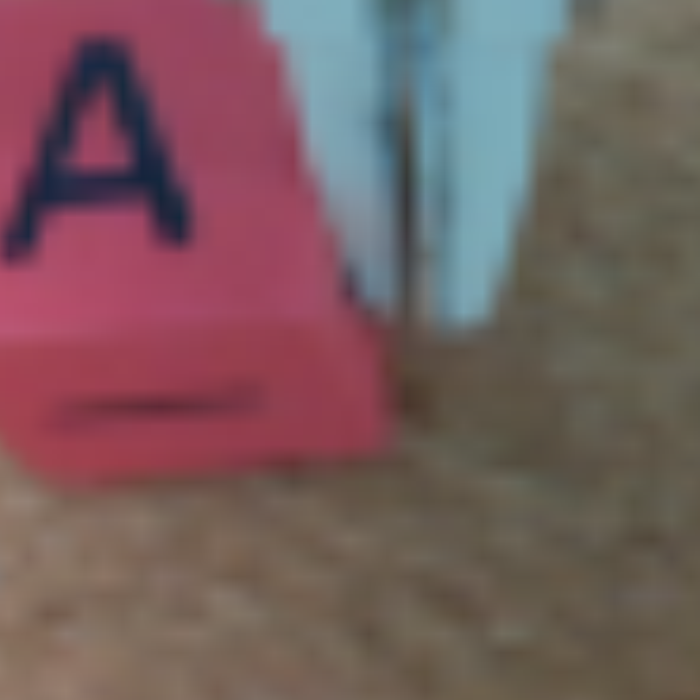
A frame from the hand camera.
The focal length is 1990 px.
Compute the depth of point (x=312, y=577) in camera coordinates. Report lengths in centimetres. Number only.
19
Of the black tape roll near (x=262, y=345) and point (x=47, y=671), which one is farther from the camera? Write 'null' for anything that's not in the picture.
null
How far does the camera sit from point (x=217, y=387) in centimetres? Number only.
25
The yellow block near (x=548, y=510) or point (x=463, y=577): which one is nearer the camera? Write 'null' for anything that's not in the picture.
null
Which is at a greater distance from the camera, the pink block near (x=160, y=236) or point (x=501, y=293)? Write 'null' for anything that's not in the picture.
pink block near (x=160, y=236)
